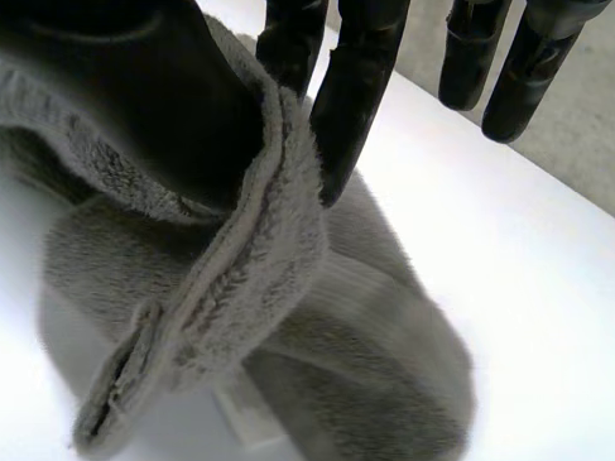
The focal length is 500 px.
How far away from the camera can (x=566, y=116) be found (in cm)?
61.0

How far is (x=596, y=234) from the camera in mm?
561

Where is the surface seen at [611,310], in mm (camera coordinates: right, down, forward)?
(293, 77, 472)

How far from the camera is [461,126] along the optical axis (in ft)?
2.118

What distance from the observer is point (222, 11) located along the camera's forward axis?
2.271 feet

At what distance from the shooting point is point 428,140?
595mm

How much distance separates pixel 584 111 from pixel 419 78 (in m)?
0.222

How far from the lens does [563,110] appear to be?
611 mm

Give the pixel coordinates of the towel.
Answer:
(350, 406)

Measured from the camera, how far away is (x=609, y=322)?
459 mm

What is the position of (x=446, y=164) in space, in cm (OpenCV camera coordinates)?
(15.7, -7.4, 56.6)

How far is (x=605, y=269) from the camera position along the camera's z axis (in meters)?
0.517
